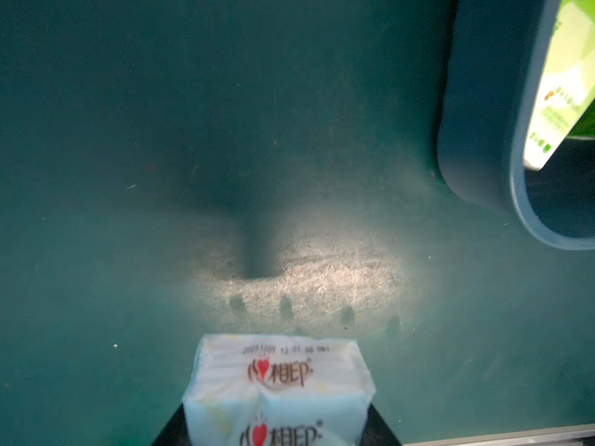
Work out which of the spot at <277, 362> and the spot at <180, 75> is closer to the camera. spot at <277, 362>
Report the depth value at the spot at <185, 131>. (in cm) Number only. 14.1
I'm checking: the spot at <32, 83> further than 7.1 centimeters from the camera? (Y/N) Y
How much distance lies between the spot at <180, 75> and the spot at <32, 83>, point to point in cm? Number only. 7.5
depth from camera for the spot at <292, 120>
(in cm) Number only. 14.9
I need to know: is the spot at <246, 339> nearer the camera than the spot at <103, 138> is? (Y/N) Y
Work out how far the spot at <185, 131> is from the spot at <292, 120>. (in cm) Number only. 6.2
